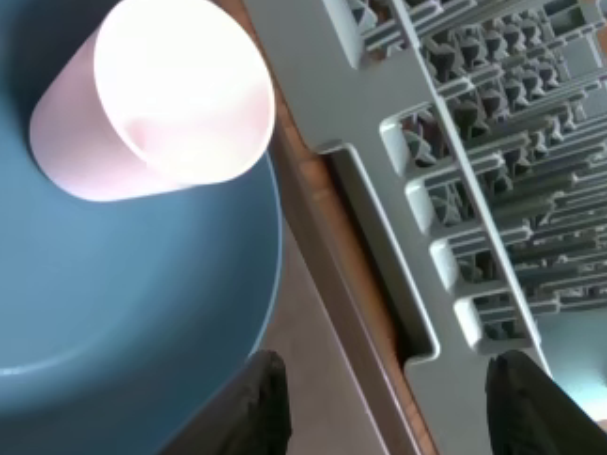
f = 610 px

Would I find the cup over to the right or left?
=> Left.
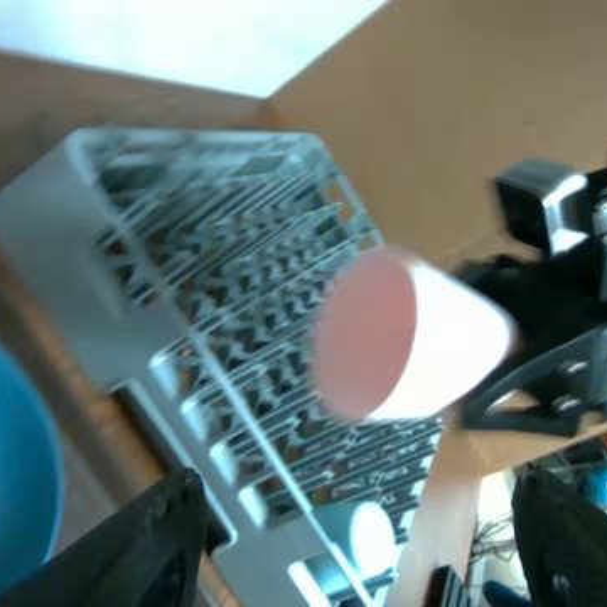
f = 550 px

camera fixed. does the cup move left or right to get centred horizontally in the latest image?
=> Left.
